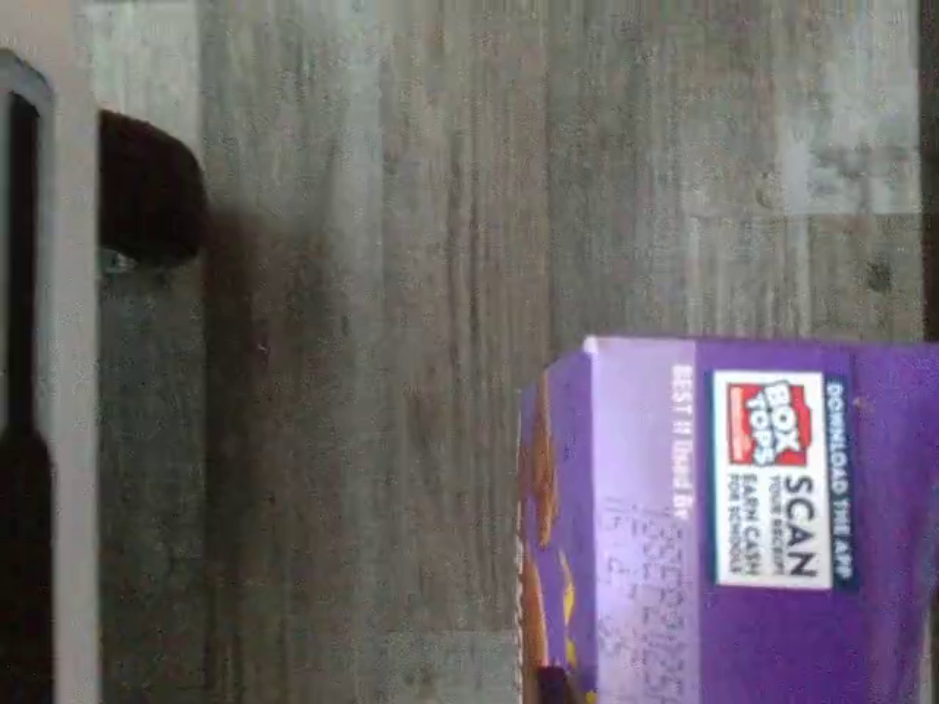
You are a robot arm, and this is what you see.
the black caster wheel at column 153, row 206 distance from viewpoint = 41 cm.
